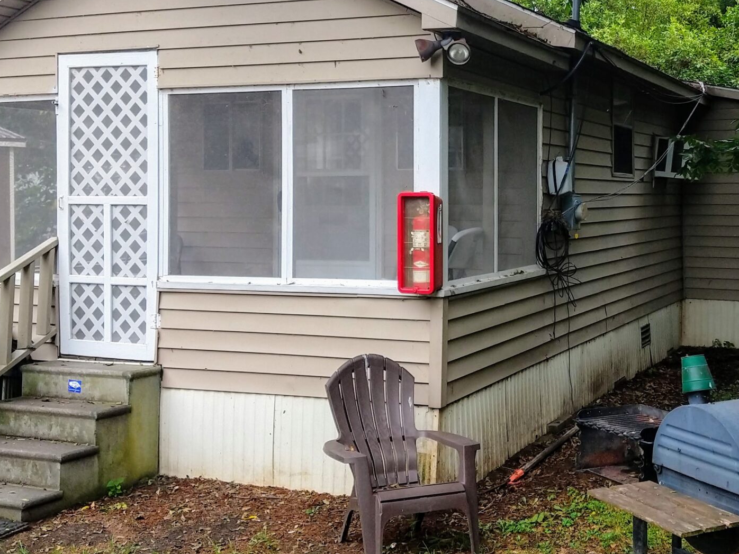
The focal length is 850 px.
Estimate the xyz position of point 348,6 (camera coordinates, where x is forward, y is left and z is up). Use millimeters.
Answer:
(5307, 132, 1705)

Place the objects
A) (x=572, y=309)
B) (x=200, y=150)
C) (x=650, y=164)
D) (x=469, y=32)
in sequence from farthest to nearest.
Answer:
(x=650, y=164) → (x=572, y=309) → (x=200, y=150) → (x=469, y=32)

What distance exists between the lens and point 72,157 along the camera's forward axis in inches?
250

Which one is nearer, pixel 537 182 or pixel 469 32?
pixel 469 32

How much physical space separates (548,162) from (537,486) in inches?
98.9

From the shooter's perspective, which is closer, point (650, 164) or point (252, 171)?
point (252, 171)

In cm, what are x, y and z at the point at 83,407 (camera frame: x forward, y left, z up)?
(593, 181, -82)

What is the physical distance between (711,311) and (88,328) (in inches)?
298

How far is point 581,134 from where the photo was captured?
7.42m

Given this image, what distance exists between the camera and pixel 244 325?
19.2ft

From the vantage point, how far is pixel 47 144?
21.4 ft

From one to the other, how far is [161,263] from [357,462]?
2262mm

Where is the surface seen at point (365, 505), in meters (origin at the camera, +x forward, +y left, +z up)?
(4.54, 0.01, -1.15)

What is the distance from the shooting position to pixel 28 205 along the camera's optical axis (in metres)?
6.66

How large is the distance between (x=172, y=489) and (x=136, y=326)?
1118 millimetres

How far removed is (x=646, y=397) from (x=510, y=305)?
105 inches

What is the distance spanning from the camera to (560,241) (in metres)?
6.97

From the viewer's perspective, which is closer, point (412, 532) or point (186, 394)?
point (412, 532)

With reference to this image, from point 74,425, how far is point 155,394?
1.77 feet

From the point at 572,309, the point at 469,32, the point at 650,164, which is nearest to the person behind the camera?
the point at 469,32

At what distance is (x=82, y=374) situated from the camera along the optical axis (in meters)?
6.10

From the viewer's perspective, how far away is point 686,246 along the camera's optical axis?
1055 centimetres

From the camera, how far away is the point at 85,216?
249 inches
